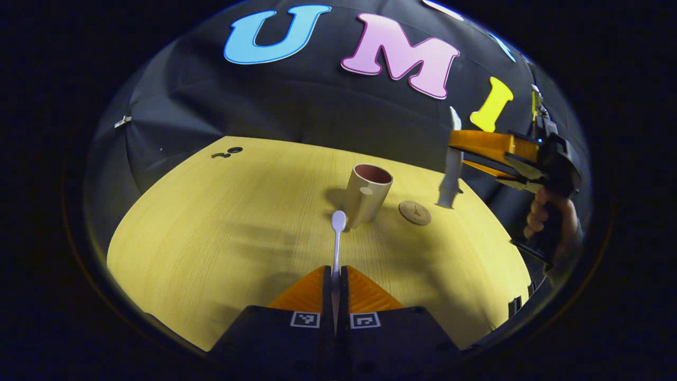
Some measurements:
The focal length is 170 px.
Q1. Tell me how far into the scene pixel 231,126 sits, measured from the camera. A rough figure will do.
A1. The distance from the camera to pixel 231,126 comes out to 485 millimetres.

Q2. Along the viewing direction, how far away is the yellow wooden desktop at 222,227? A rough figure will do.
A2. From the viewpoint of this photo, the yellow wooden desktop at 222,227 is 233 millimetres away.

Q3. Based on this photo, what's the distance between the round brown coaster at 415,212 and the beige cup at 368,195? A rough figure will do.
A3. The direct distance between the round brown coaster at 415,212 and the beige cup at 368,195 works out to 196 millimetres.

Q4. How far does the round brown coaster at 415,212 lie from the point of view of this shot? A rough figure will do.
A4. Along the camera's viewing axis, the round brown coaster at 415,212 is 374 millimetres out.

